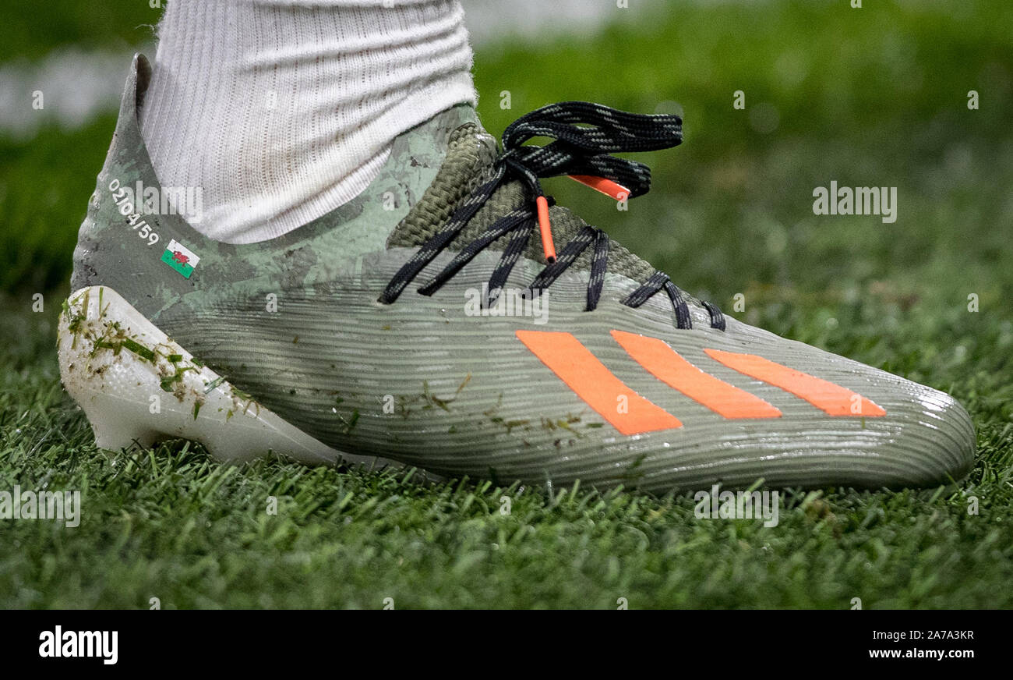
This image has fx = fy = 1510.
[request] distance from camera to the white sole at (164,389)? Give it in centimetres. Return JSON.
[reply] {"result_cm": 48.1}
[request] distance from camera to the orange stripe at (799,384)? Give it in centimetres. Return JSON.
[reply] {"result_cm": 46.9}
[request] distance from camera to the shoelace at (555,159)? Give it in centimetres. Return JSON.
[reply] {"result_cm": 50.5}
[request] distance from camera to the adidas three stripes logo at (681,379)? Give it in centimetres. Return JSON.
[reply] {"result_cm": 47.0}
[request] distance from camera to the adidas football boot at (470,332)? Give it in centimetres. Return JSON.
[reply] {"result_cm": 47.1}
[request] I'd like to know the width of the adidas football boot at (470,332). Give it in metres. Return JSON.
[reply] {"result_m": 0.114}
